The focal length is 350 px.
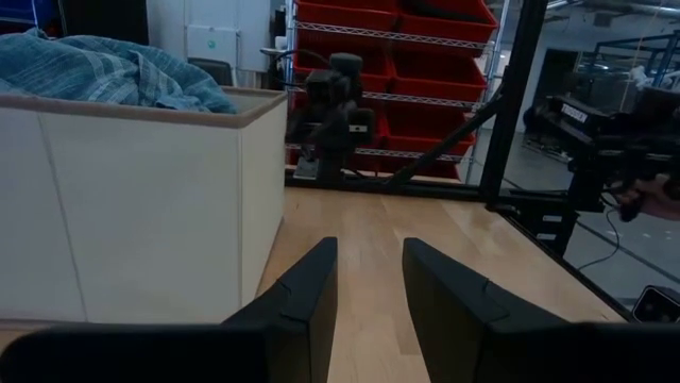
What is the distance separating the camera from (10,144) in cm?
26.5

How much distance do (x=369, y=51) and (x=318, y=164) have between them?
4.368 feet

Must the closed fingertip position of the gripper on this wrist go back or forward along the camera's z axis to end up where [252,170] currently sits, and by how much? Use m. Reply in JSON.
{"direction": "forward", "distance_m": 0.201}

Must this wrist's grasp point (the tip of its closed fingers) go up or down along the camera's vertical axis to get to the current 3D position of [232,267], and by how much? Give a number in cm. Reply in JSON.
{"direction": "down", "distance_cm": 4.7}

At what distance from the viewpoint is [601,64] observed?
4.317 meters

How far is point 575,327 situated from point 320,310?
0.042 m

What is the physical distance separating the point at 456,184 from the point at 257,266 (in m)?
0.596

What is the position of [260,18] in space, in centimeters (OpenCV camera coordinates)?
(-101.3, -217.6, 423.0)

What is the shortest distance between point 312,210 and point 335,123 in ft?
0.589

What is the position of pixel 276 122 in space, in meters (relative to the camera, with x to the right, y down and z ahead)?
(-0.082, -0.089, 0.427)

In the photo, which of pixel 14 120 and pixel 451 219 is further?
pixel 451 219

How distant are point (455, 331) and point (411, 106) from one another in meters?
2.102

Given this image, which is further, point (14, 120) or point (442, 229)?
point (442, 229)

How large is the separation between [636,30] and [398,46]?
176.57 inches

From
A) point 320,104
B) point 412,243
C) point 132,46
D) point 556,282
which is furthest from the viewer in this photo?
point 320,104

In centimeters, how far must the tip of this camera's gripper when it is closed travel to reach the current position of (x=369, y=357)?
25.0

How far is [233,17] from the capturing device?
13.797ft

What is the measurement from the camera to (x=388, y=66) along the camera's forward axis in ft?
6.169

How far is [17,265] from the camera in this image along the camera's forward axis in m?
0.304

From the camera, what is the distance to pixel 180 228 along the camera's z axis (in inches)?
11.62

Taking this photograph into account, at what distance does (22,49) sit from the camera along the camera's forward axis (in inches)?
11.20

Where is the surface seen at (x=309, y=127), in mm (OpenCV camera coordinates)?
(-55, -113, 578)

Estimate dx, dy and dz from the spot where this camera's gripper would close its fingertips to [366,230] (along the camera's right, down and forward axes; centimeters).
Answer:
(3.0, 4.2, 48.1)

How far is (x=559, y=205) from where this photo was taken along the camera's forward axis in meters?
0.818

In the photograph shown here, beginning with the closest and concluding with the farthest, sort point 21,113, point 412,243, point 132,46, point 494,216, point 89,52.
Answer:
point 412,243 < point 21,113 < point 89,52 < point 132,46 < point 494,216

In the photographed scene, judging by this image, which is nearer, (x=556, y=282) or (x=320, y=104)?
(x=556, y=282)

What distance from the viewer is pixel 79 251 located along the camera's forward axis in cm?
30.1
